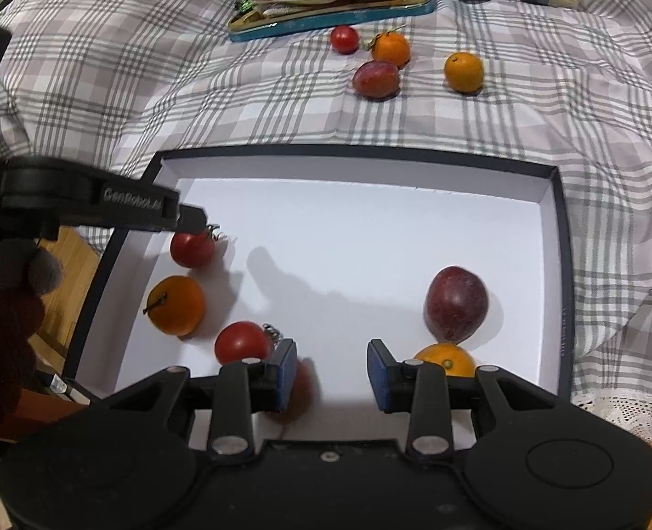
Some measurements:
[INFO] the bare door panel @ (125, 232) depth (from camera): No bare door panel in view.
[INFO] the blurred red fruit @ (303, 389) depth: 207 millimeters.
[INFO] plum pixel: (455, 302)
